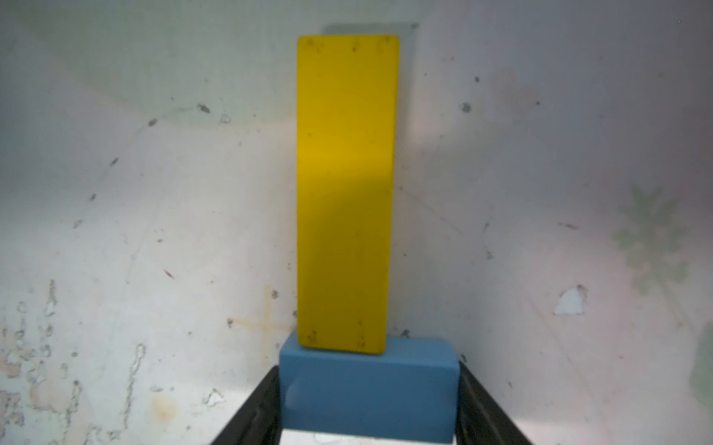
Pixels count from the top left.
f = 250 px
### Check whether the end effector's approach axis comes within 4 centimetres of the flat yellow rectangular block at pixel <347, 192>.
No.

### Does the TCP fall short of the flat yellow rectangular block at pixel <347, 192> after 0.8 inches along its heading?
No.

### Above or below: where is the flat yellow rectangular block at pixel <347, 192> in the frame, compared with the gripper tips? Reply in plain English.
In the frame, the flat yellow rectangular block at pixel <347, 192> is above the gripper tips.

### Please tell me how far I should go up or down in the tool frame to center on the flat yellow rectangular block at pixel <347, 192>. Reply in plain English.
The up/down offset of the flat yellow rectangular block at pixel <347, 192> from the tool axis, in the tool frame, is 6.3 centimetres up.

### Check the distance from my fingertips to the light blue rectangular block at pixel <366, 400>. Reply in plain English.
The light blue rectangular block at pixel <366, 400> lies roughly 1.5 centimetres from the fingertips.

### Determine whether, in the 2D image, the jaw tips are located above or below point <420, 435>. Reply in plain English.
The jaw tips appear above point <420, 435> in the 2D image.

